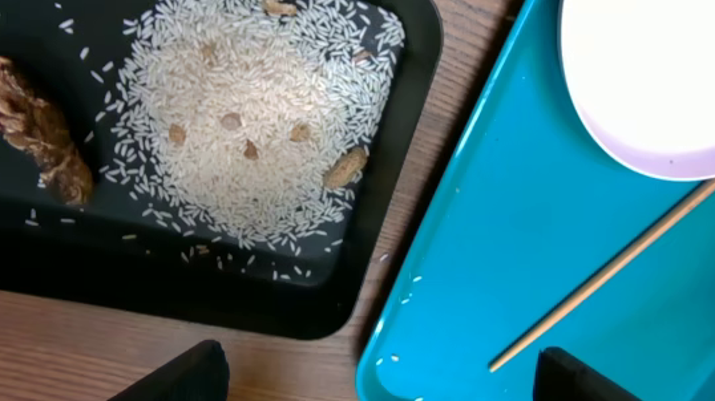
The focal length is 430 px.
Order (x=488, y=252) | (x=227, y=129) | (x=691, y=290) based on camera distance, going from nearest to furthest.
(x=227, y=129)
(x=488, y=252)
(x=691, y=290)

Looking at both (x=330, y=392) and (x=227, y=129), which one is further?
(x=330, y=392)

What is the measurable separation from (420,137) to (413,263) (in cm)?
7.7

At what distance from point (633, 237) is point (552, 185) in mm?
75

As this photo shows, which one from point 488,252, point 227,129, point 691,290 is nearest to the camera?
point 227,129

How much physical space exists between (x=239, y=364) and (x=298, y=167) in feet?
0.473

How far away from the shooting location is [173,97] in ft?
0.724

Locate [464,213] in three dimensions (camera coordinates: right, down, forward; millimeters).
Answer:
(65, 8, 260)

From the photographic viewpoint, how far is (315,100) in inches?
8.95

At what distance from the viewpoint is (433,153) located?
249 mm

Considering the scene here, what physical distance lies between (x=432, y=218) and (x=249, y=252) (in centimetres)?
11.0

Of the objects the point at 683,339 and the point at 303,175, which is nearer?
the point at 303,175

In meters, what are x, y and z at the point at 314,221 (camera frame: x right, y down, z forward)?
(-0.025, 0.012, 0.253)

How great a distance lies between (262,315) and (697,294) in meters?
0.307

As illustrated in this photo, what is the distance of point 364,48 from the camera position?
223 mm

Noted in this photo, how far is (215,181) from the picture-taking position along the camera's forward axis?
0.779ft

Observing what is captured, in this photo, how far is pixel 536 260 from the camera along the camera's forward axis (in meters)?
0.276

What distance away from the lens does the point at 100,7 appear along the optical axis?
20.7 centimetres

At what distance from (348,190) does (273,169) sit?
4.4 cm

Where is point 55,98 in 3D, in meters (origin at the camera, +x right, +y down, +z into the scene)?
(-0.148, -0.050, 0.220)

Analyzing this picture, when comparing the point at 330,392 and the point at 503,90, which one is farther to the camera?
the point at 330,392

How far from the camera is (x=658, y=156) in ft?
0.824

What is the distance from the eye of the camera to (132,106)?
222mm
